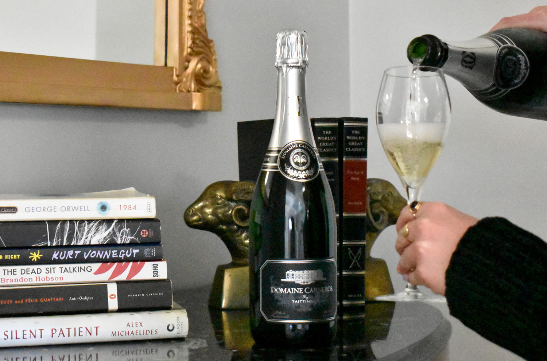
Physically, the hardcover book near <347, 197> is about 21.1 centimetres in length.
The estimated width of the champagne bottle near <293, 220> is 8.1 centimetres.
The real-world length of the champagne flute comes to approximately 23.5 centimetres.
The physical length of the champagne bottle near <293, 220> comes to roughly 30.6 centimetres.
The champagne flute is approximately 6.8 centimetres in width.
